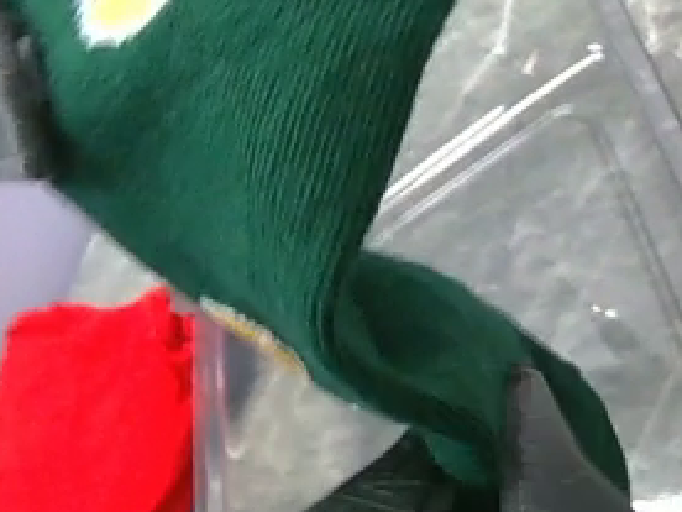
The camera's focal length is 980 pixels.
The distance between the lens and the spot at pixel (628, 166) is 21 inches.
The z-distance from the camera to the spot at pixel (527, 144) is 24 inches.
Comparing the spot at pixel (329, 468) and the spot at pixel (13, 199), the more distant object is the spot at pixel (13, 199).
